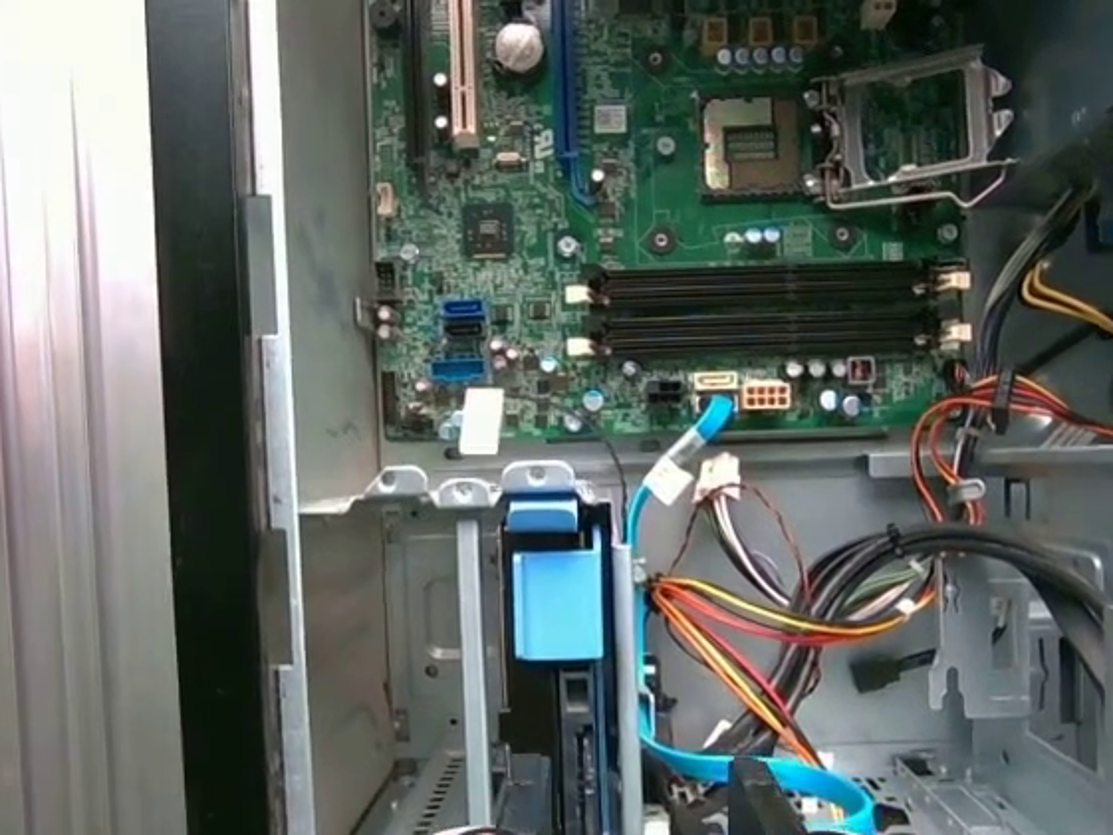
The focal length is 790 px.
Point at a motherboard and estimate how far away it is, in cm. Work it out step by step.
Position in the image: (651, 207)
Edges: (373, 220), (961, 220)
Span in pixels = 961 - 373 = 588 px
Actual span ≈ 24.3 cm
Depth = focal length · actual span / span in pixels = 790 · 24.3 / 588 = 32.6 cm
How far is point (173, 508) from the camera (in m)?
0.173
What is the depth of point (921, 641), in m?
0.340
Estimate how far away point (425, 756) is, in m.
0.345
